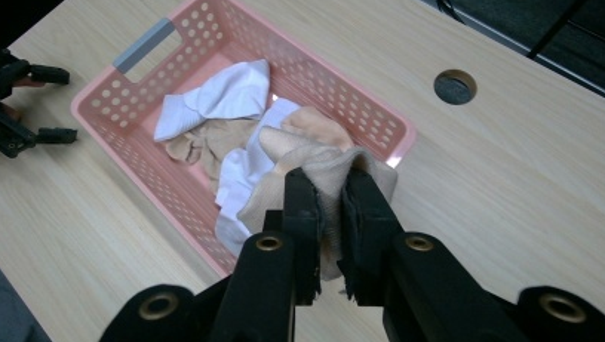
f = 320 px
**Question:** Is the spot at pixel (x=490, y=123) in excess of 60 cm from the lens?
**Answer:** nope

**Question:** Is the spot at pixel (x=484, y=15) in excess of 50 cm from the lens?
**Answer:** yep

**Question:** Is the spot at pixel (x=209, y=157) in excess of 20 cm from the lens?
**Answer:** yep

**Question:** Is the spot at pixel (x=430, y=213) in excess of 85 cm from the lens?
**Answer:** nope

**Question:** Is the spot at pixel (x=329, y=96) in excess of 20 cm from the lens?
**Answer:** yep

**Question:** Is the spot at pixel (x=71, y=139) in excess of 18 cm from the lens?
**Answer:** yep

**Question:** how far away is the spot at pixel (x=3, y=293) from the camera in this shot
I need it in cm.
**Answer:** 38.5 cm

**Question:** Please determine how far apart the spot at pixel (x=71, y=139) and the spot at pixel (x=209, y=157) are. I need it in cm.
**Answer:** 19.3 cm

